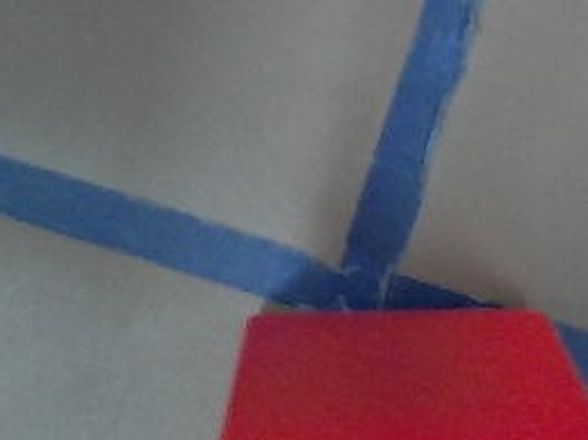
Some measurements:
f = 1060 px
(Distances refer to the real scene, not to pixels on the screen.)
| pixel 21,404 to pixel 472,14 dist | 0.10 meters |
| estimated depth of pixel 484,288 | 0.18 meters |
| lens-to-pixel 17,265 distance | 0.18 meters |
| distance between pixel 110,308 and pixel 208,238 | 0.02 meters |
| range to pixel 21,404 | 0.19 meters |
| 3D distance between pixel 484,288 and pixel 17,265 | 0.08 meters |
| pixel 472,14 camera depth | 0.16 meters |
